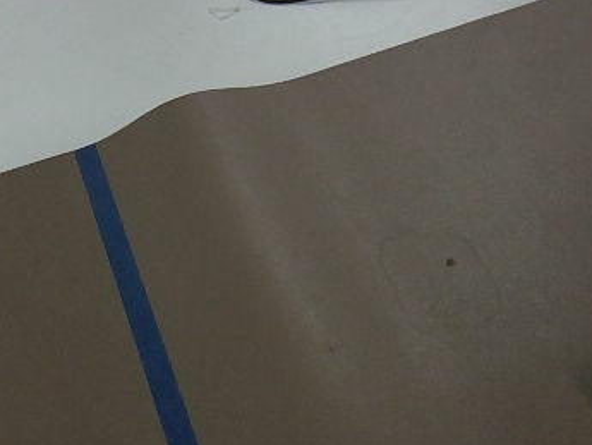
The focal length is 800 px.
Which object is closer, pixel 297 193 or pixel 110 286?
pixel 110 286

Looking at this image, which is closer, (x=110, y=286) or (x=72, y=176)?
(x=110, y=286)

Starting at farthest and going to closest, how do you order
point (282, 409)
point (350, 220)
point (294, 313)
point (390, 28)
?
point (390, 28) → point (350, 220) → point (294, 313) → point (282, 409)

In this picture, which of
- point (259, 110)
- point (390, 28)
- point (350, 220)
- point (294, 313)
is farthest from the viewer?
point (390, 28)

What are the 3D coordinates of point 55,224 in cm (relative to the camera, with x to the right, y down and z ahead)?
(-10.1, 0.1, 33.2)

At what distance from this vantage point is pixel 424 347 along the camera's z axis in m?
0.296

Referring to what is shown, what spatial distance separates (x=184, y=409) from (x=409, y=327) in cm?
8.9

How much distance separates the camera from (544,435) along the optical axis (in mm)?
277

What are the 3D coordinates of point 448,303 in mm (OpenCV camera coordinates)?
(58, 31, 307)

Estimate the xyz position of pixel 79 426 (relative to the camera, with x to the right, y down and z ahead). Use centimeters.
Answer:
(-7.8, 7.3, 28.2)

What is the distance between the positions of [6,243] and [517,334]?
0.679ft

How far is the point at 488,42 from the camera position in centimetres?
38.4

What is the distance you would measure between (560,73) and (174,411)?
9.11 inches

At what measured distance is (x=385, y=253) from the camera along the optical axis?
32.0cm

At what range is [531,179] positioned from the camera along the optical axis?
33.9cm

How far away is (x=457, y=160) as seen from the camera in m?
0.346

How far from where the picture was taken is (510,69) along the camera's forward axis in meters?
0.374

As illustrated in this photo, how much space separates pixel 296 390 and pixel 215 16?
0.341m

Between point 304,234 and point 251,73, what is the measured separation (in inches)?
8.90

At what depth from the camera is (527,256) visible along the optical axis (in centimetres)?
31.8

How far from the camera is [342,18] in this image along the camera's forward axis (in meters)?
0.550

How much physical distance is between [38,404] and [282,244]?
0.111 metres

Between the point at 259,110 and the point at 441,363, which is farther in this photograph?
the point at 259,110
